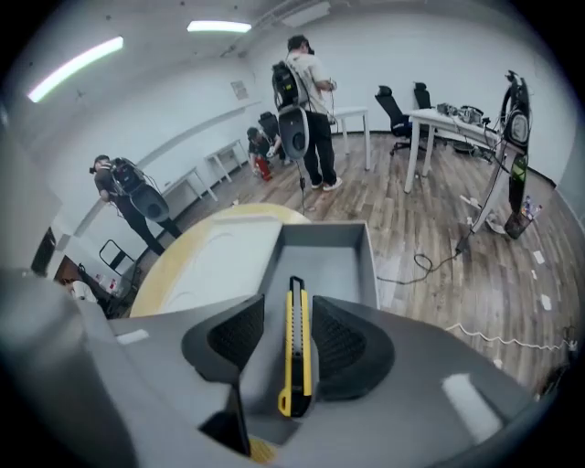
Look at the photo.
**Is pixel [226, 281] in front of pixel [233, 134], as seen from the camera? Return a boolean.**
true

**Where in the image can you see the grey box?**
[325, 234]

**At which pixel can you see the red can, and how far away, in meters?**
I can't spot any red can.

